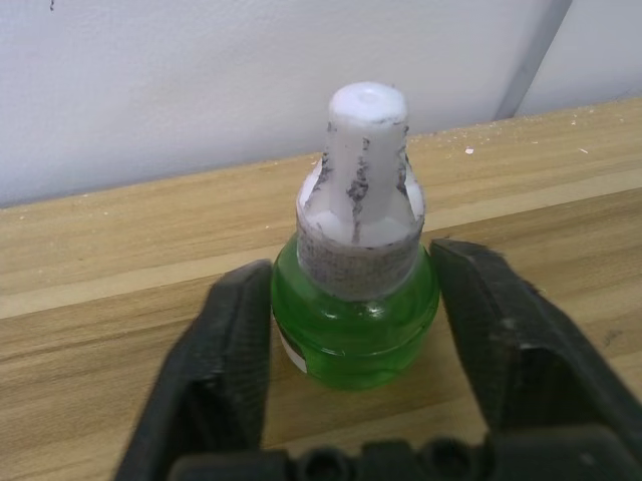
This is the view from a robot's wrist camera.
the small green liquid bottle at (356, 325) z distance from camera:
8 centimetres
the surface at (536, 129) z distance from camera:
18 centimetres
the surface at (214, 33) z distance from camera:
15 centimetres
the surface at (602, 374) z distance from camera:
6 centimetres
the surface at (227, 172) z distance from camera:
16 centimetres
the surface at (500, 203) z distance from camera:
15 centimetres
